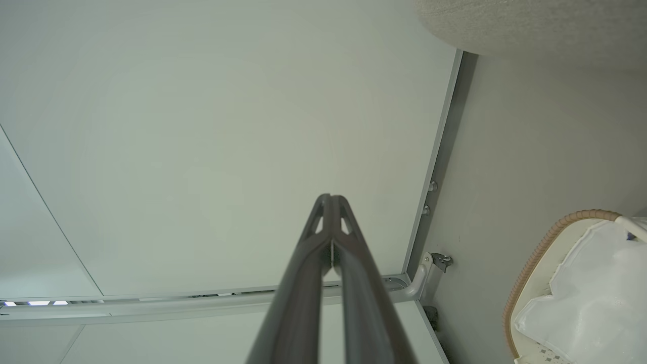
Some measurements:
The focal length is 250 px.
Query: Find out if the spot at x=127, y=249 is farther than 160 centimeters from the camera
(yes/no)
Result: No.
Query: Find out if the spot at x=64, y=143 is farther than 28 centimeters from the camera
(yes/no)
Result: Yes.
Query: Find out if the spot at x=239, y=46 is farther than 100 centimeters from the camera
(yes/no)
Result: No.
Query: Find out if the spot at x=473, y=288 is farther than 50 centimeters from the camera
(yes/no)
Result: Yes.
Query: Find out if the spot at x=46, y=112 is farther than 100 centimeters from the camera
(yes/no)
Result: No.
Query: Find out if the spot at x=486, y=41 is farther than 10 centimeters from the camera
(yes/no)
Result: Yes.
